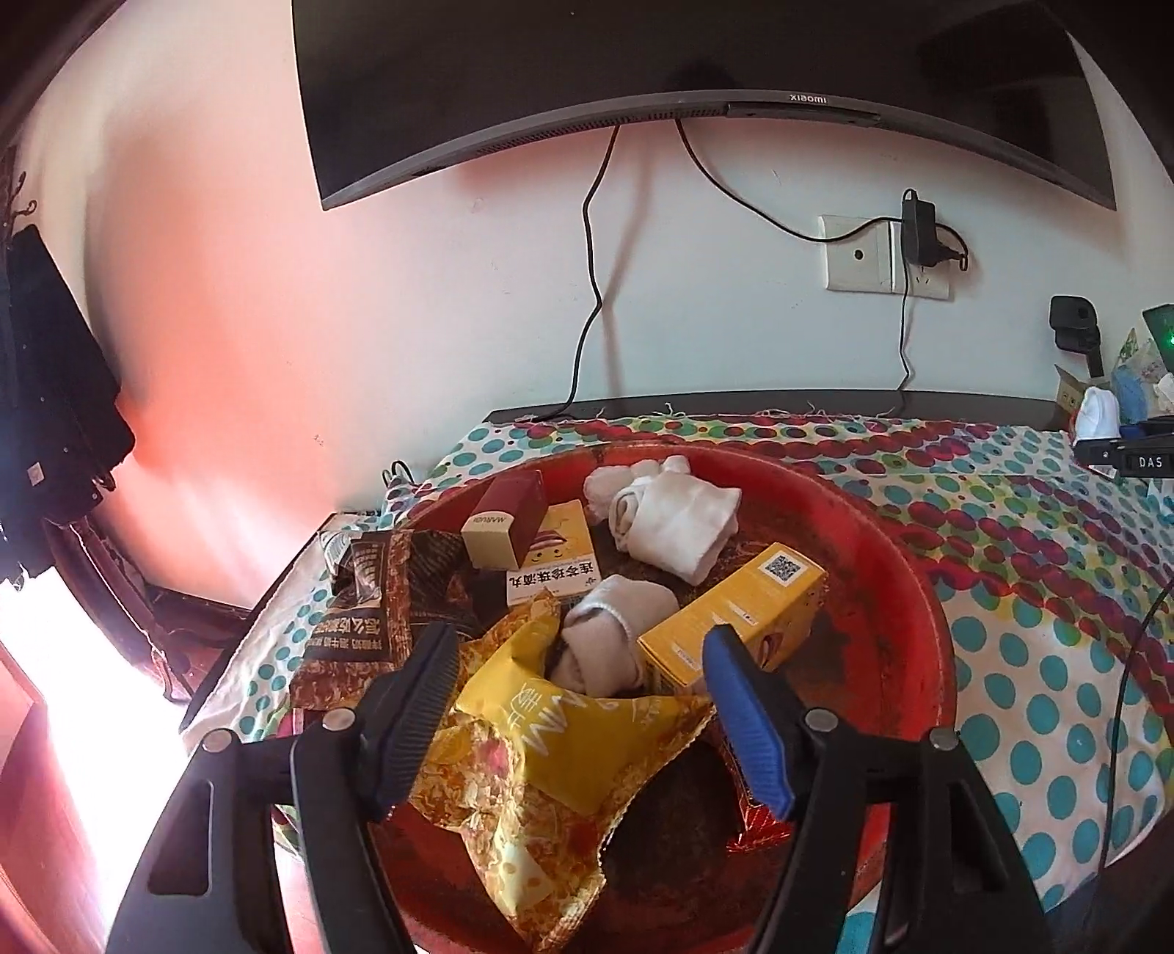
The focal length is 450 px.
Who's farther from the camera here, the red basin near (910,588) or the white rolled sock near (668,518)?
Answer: white rolled sock
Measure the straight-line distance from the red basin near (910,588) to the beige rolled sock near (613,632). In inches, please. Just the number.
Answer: 5.9
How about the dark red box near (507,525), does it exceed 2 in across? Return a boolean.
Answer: False
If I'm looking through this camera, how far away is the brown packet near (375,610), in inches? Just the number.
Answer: 7.1
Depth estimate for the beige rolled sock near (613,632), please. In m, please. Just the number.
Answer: 0.185
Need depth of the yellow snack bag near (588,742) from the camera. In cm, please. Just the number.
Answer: 12.7
